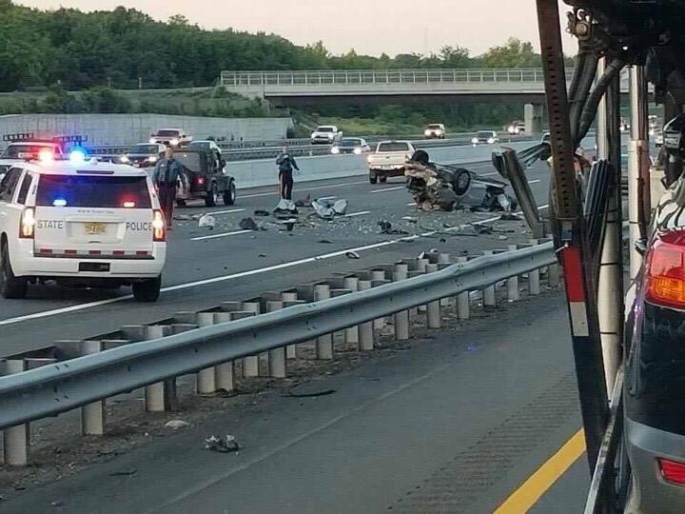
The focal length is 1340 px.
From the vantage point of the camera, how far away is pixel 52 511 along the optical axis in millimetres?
7211

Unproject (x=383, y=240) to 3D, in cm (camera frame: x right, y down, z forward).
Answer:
(87, -35, 2831)

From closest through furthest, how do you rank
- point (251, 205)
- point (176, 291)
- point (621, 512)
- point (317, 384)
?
point (621, 512) → point (317, 384) → point (176, 291) → point (251, 205)

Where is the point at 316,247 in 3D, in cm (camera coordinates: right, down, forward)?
(-51, -20, 2636)

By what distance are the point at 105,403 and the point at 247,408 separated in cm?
106

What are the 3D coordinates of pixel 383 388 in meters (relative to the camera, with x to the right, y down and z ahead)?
(0.34, 1.07, 10.92)

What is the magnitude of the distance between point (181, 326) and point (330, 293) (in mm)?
2620

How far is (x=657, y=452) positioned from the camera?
4.20 m

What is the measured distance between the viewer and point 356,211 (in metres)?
37.0

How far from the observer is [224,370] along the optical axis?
35.0ft

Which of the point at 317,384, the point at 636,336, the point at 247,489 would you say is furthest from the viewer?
the point at 317,384

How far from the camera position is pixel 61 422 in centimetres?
984

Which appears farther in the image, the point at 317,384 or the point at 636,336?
the point at 317,384

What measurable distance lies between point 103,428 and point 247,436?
1000mm

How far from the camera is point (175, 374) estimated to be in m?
9.00

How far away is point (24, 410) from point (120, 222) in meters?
9.66

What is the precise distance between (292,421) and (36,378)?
2433 mm

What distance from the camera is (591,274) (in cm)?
530

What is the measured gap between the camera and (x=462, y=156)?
70.2m

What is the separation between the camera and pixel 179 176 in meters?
35.3

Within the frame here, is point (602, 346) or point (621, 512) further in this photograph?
point (602, 346)

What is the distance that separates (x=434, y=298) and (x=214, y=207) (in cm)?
2575

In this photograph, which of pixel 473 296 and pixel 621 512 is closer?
pixel 621 512
